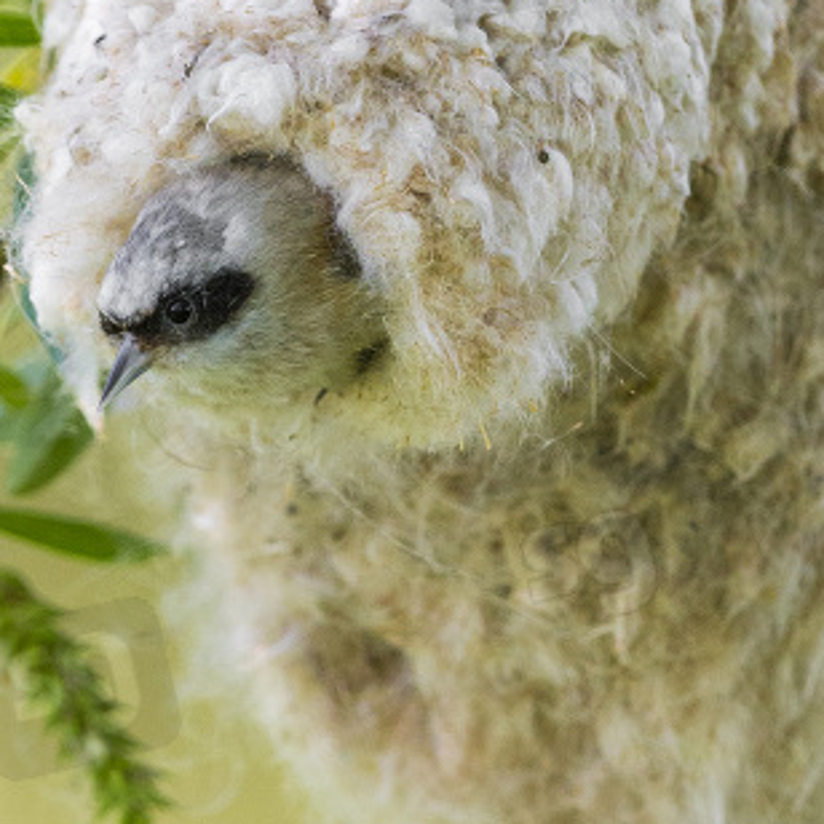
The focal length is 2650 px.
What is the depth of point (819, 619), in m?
0.300
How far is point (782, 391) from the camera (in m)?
0.289
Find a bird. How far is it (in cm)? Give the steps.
Location: (239, 292)
Endpoints: (105, 279), (375, 306)
Apparent span = √((375 − 105)² + (306 − 279)²) = 271 px
Physical span ≈ 2.4 cm
Depth = focal length × physical span / apparent span = 2650 × 2.4 / 271 = 23.5 cm
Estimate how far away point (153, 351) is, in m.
0.232
